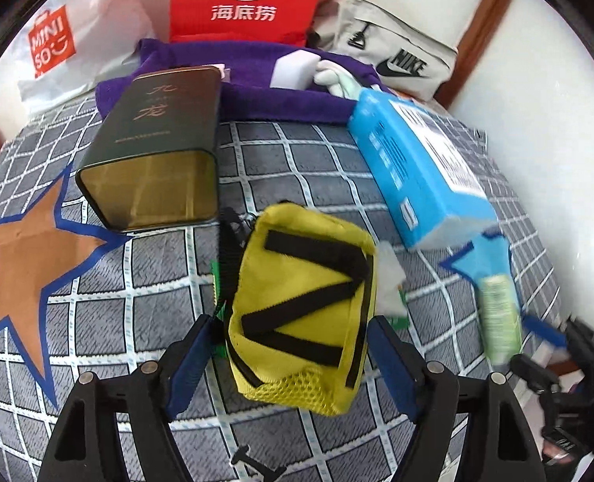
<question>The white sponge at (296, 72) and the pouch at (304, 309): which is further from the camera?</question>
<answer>The white sponge.</answer>
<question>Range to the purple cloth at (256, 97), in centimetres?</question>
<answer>Maybe 19.0 cm.</answer>
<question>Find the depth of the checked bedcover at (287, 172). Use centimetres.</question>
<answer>I'd say 18.9 cm.</answer>
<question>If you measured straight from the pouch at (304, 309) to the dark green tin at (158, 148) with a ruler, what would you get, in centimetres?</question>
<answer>10.2 cm</answer>
